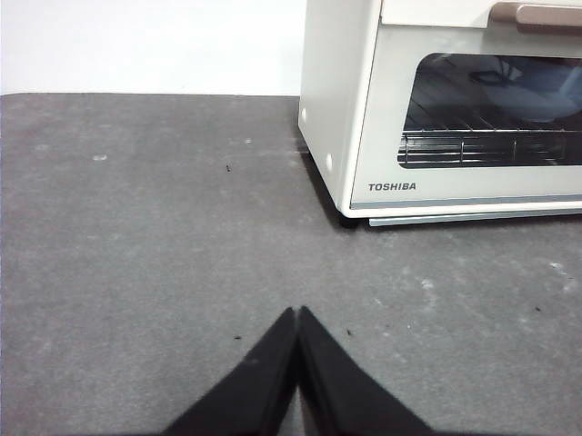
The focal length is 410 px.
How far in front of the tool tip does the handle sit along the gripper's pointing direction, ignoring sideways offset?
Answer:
177 mm
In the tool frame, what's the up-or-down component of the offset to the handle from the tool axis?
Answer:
97 mm up
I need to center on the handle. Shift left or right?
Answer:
right
